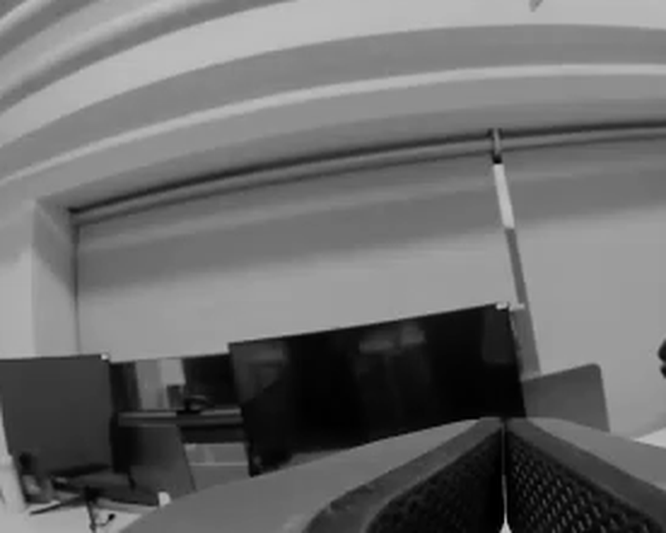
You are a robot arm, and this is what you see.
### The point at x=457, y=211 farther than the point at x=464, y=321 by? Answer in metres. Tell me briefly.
Around 0.443 metres, I think.

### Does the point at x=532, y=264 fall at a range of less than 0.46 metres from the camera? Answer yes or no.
No.

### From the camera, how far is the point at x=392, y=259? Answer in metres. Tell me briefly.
About 1.209 metres from the camera.

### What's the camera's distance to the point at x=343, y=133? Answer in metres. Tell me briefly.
Its depth is about 1.145 metres.

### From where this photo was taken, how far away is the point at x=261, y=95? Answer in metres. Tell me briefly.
Its depth is about 1.220 metres.

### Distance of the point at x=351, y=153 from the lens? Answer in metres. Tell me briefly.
Somewhere near 1.254 metres.

